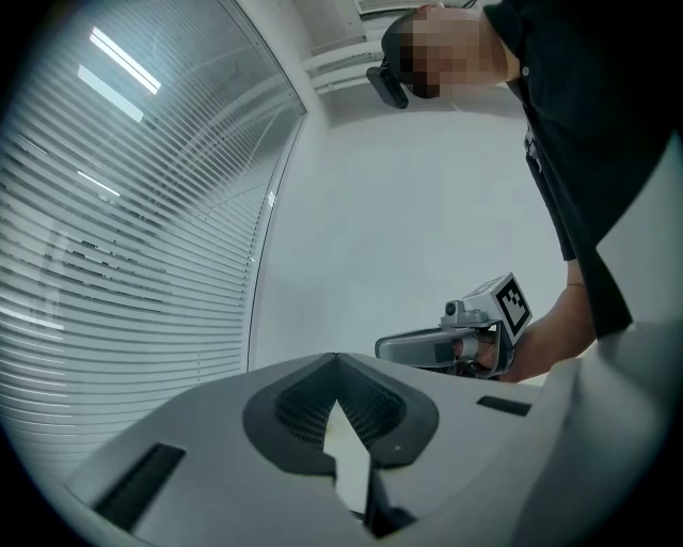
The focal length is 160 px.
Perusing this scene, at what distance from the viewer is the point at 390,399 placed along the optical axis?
6.2cm

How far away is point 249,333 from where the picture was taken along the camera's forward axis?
0.501 meters

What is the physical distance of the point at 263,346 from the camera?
54.2 cm

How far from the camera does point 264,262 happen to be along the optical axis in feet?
1.900

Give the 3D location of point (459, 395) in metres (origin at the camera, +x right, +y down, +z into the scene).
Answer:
(0.050, 0.051, 0.048)

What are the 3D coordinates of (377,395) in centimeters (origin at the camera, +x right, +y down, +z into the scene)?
(1.9, 6.2, 6.9)

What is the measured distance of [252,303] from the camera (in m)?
0.525

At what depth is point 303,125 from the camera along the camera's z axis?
30.32 inches

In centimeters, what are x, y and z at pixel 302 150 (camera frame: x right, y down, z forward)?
(-21.4, -70.7, 77.3)

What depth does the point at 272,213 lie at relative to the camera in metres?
0.616

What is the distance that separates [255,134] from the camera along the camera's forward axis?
1.528ft

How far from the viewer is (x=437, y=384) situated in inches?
2.37
